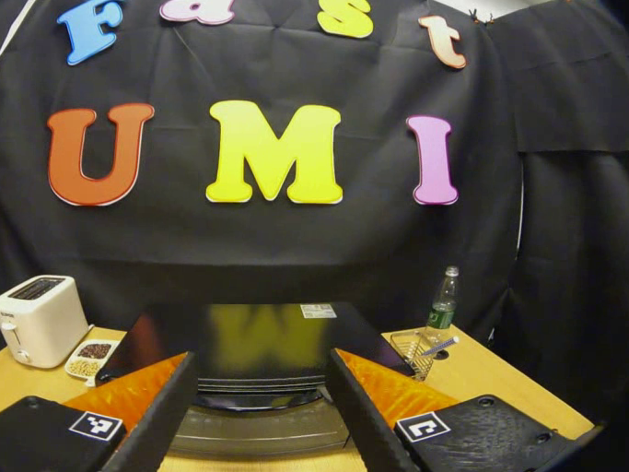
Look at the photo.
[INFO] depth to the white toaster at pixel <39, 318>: 30.6 centimeters.
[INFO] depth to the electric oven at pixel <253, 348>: 27.7 centimeters.
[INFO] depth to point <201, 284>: 63.9 centimeters.
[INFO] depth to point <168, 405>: 8.7 centimeters.
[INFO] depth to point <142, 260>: 59.5 centimeters.
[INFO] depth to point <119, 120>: 53.4 centimeters.
